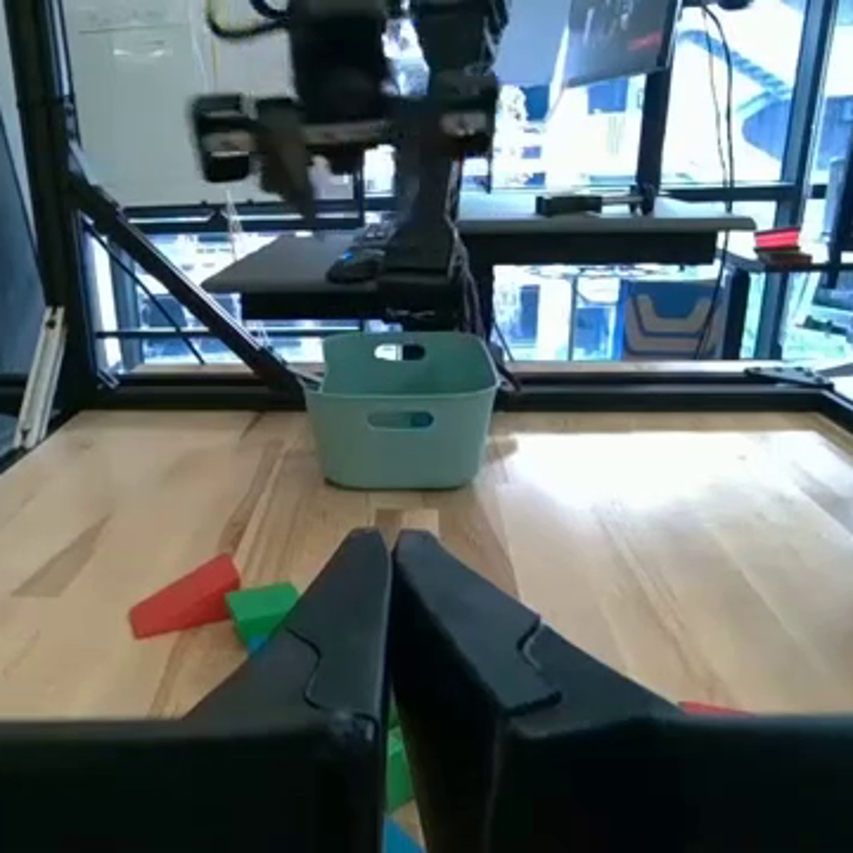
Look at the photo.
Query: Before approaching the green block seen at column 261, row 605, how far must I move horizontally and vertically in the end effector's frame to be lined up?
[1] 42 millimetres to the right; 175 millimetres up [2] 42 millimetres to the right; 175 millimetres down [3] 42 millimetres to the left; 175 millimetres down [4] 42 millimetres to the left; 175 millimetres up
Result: 3
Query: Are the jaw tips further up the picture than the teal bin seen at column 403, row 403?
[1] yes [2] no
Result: 2
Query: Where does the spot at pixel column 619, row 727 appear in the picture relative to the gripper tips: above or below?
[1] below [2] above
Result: 1
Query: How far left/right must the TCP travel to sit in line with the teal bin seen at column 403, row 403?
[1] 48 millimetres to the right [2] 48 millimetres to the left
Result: 1
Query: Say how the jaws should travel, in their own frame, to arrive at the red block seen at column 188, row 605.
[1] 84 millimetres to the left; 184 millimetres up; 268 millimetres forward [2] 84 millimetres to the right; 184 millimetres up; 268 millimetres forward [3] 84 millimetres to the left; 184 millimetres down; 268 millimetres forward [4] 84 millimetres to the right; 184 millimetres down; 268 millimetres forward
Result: 3
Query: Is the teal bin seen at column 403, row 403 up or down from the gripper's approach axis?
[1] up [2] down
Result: 2
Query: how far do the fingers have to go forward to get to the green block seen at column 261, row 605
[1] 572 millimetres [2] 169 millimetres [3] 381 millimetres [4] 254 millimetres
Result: 4
